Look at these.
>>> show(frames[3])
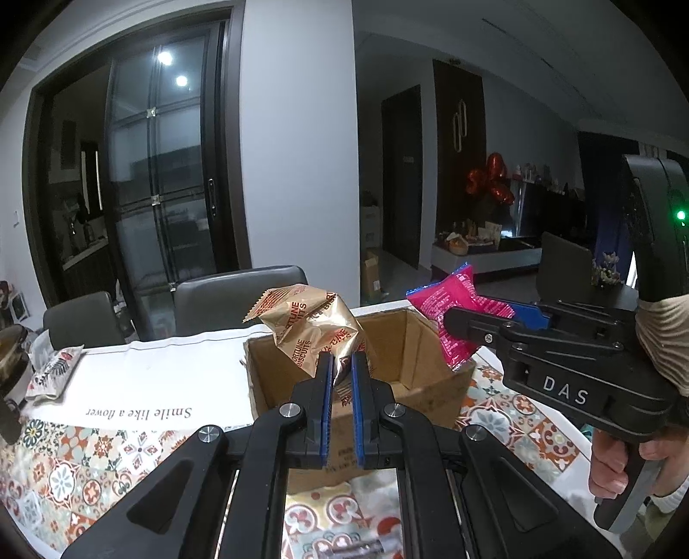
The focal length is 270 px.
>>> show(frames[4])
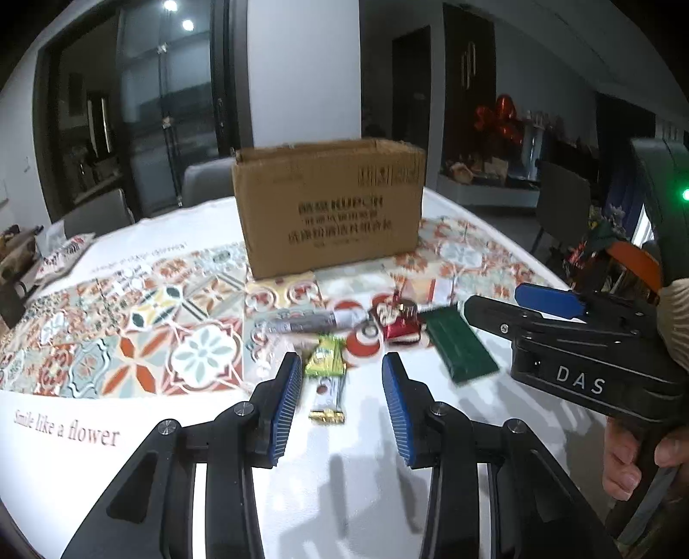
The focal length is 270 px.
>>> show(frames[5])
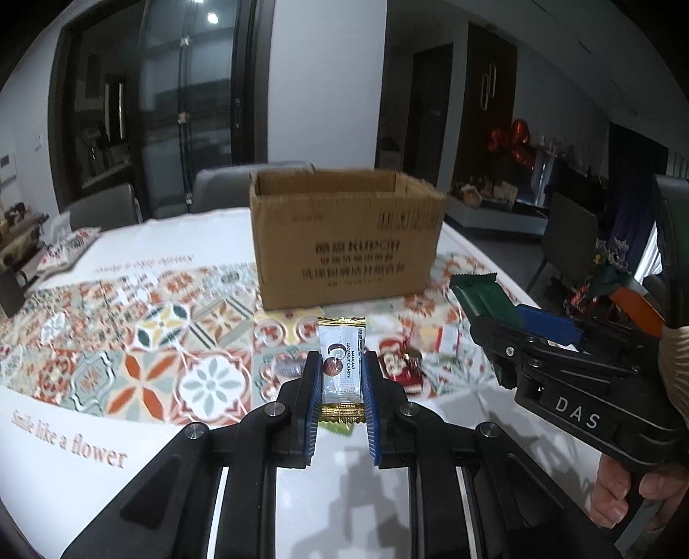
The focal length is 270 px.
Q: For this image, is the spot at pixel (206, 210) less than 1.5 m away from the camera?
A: yes
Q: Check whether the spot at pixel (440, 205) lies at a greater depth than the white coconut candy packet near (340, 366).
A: yes
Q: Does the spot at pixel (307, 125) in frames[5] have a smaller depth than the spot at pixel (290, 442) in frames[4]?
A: no
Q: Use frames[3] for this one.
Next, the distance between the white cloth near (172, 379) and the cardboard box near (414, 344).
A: 0.462 m
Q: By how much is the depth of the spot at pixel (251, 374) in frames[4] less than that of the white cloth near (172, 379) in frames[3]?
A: 0.214 m
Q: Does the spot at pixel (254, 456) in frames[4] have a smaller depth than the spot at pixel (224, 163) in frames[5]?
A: yes
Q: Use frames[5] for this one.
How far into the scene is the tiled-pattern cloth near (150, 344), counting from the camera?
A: 0.270 m
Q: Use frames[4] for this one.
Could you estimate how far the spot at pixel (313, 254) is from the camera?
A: 0.331 m
